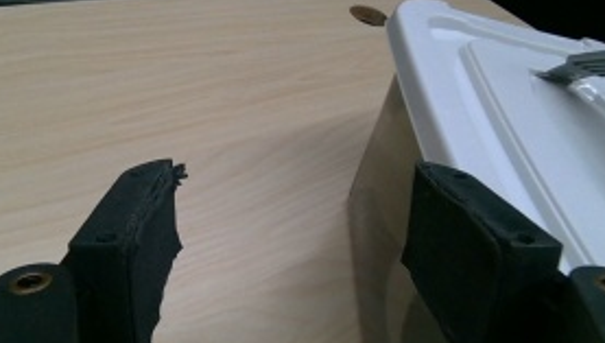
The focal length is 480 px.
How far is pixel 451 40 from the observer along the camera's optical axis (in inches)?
10.45

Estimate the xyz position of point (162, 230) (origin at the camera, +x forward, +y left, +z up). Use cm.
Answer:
(8.8, 2.7, -1.1)

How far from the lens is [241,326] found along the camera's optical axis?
0.253m

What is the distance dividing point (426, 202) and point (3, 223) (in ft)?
0.819

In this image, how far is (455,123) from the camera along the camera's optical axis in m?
0.201

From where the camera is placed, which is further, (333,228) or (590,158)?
(333,228)

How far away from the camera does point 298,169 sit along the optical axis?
35.3cm

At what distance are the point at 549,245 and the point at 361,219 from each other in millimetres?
262

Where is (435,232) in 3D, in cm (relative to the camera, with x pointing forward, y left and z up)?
(9.5, -2.5, -1.2)

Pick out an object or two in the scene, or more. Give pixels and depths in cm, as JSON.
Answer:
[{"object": "box wall", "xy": [385, 241], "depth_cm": 32.8}]

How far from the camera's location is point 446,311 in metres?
0.090

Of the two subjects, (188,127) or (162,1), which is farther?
(162,1)

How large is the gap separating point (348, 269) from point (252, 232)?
0.065 meters

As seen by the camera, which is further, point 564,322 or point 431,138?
point 431,138

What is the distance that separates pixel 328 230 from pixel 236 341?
102mm

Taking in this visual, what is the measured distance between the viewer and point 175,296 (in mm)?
255

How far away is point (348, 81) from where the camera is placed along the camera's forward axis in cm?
45.9

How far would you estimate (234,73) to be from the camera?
0.419m
